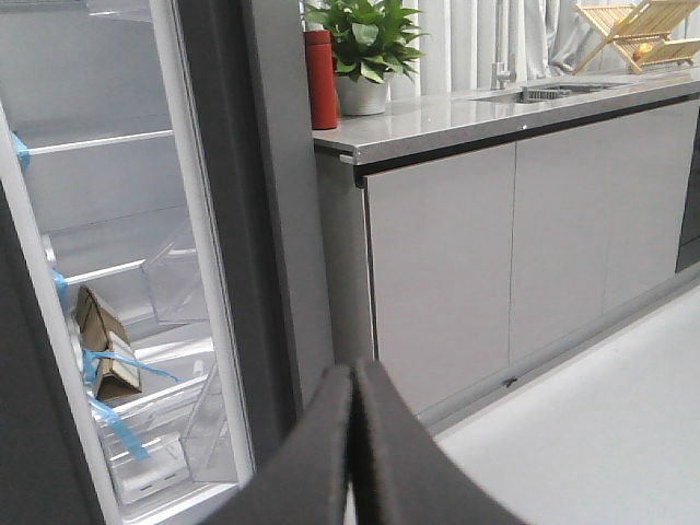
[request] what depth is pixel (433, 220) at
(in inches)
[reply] 51.9 in
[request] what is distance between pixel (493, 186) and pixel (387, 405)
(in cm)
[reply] 139.6 cm
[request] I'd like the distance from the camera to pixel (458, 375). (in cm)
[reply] 152.3 cm
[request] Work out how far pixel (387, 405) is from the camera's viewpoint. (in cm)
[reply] 9.4 cm
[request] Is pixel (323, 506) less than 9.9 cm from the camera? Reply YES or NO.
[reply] YES
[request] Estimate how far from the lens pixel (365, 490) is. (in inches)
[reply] 3.2 in
